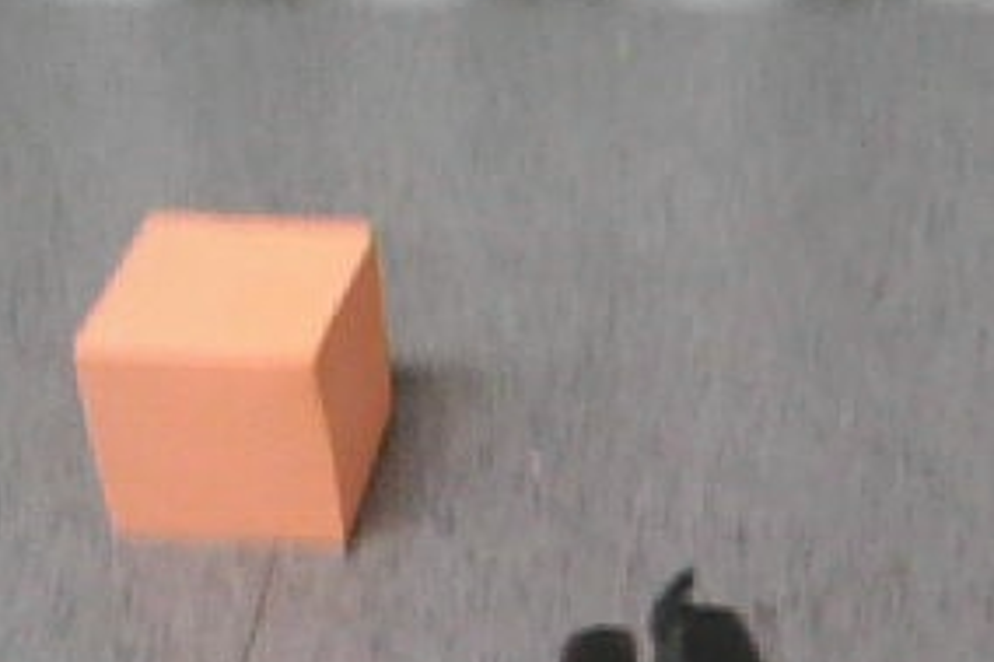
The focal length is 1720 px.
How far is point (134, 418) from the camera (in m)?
0.420
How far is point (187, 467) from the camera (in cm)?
42.9
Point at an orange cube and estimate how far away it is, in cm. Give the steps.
Position in the image: (232, 376)
Opposite edges: (226, 540), (241, 214)
Size in the image = √((241 − 226)² + (540 − 214)²) = 326 px
Actual size ≈ 8.5 cm
Depth = focal length × actual size ÷ size in the image = 1720 × 8.5 ÷ 326 = 44.8 cm
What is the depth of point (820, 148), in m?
0.611
